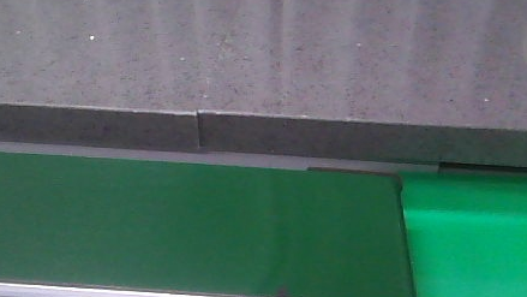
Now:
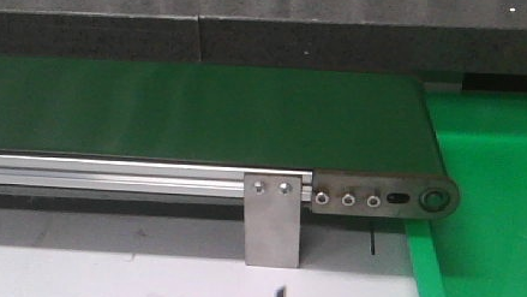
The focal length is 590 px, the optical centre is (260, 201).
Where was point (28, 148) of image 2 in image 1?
[50, 277]
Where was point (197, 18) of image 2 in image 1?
[196, 113]
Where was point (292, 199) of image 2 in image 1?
out of view
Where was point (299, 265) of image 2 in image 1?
out of view
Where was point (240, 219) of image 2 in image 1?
out of view
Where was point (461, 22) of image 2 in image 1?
[437, 119]
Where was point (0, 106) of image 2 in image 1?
[21, 222]
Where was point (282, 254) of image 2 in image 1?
out of view
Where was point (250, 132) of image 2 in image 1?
[245, 254]
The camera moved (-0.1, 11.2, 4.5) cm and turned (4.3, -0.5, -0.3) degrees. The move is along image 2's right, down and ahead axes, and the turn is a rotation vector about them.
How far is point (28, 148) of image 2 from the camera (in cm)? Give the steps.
Same point in image 1: (50, 277)
Lens distortion: small
Without the rotation = (50, 277) rotated by (-4.3, 0.5, 0.3) degrees = (53, 321)
Disparity in y = 321 − 148 = 173 px
Pixels from centre = 321 − 201 = 120 px
Depth = (focal length × move down − pixels from centre × move ahead) / disparity = (590 × 11.2 − 120 × 4.5) / 173 = (6608 − 540) / 173 = 6068 / 173 = 35.1 cm
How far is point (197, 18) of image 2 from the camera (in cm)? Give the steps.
Same point in image 1: (196, 113)
Lens distortion: small
Without the rotation = (196, 113) rotated by (-4.3, 0.5, 0.3) degrees = (202, 158)
Disparity in y = 158 − 18 = 140 px
Pixels from centre = 158 − 201 = -43 px
Depth = (focal length × move down − pixels from centre × move ahead) / disparity = (590 × 11.2 − (-43) × 4.5) / 140 = (6608 − (-193.5)) / 140 = 6801.5 / 140 = 48.6 cm
